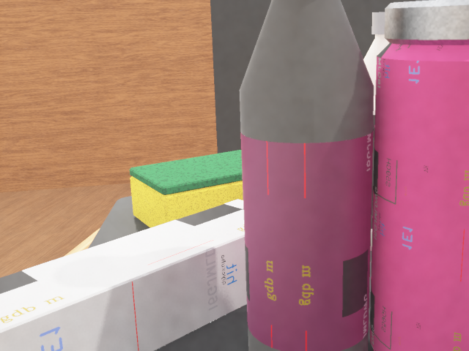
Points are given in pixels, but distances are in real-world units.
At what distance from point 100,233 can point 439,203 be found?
10.91 inches

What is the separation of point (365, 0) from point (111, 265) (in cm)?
56.0

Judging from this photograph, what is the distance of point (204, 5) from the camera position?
3.54m

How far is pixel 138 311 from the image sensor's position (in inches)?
10.26

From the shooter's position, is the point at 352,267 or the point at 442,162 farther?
the point at 352,267

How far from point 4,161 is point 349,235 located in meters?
3.68

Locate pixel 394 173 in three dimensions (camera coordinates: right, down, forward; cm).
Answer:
(6.0, -0.1, 22.2)

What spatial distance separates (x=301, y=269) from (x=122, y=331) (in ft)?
0.28

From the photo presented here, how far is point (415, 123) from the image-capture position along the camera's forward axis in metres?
0.21

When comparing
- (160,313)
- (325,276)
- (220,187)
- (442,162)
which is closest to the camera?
(442,162)

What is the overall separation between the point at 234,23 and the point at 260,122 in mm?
569

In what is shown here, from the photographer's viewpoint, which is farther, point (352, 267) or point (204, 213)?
point (204, 213)

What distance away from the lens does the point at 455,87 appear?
19.8 centimetres

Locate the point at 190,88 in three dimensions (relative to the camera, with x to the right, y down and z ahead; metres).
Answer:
(-0.275, -0.544, 3.650)

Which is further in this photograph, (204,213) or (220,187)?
(220,187)

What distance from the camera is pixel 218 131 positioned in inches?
31.68

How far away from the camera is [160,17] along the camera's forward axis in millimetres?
3520

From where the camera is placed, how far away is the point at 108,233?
425 mm

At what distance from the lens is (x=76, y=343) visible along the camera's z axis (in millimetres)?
240

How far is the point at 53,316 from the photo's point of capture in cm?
23.1

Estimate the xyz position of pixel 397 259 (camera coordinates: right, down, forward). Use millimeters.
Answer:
(63, 33, 228)

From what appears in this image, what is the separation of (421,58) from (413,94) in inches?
0.50

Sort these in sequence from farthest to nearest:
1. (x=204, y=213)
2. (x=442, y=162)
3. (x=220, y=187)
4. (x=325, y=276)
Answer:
1. (x=220, y=187)
2. (x=204, y=213)
3. (x=325, y=276)
4. (x=442, y=162)
